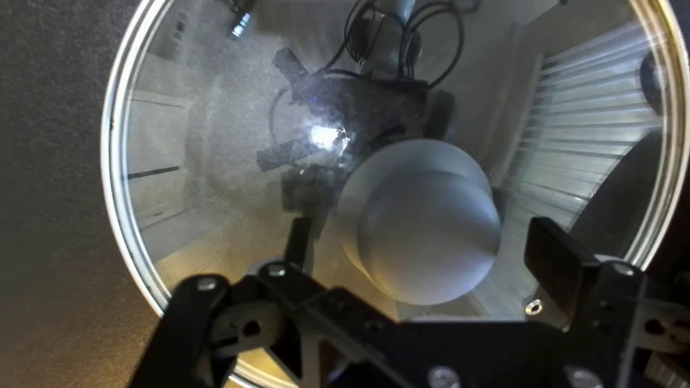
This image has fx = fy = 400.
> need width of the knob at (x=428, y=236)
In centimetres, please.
Roughly 4.8 cm.
